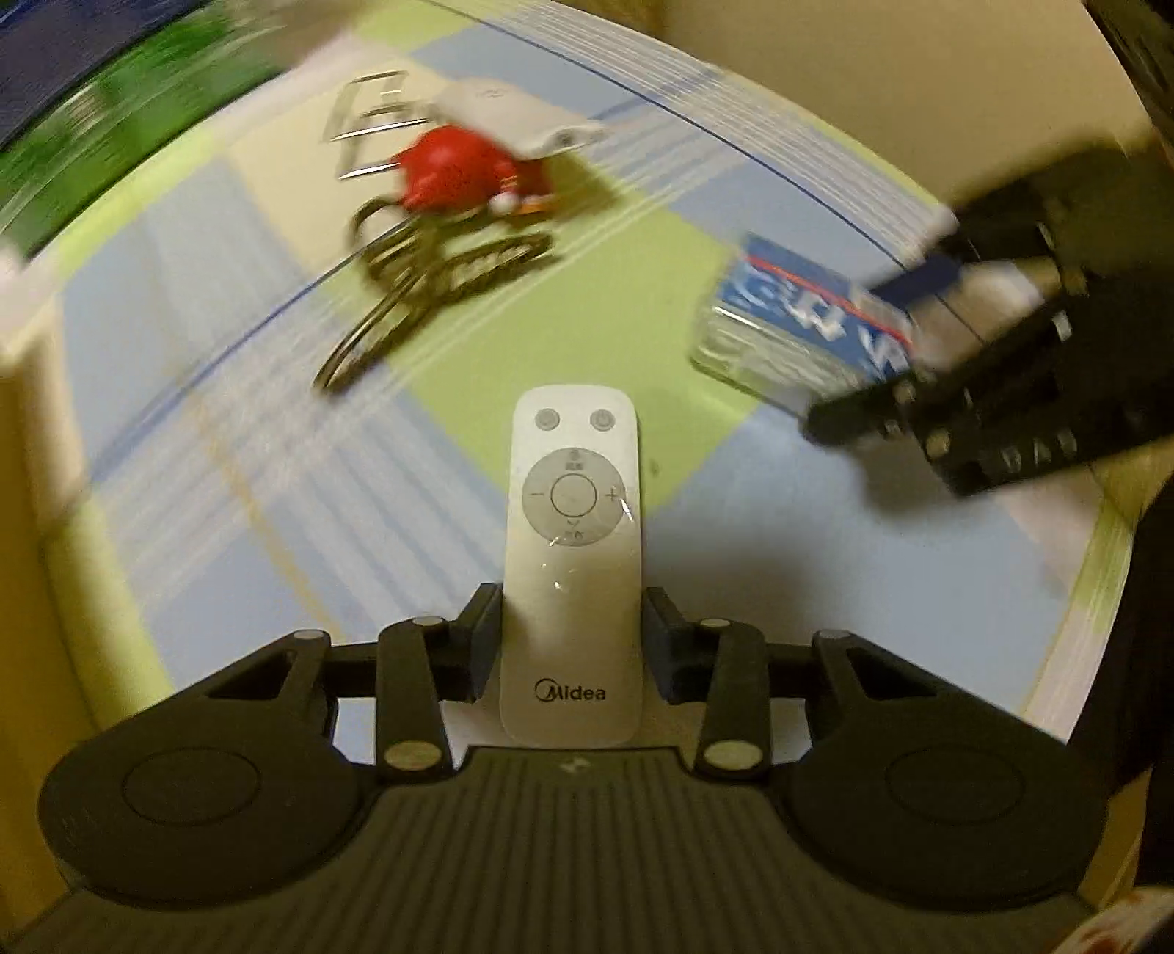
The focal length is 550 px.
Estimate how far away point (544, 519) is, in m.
0.164
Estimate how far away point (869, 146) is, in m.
0.658
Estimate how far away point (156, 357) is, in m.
0.206
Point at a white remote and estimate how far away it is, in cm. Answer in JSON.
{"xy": [572, 667], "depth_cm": 14.9}
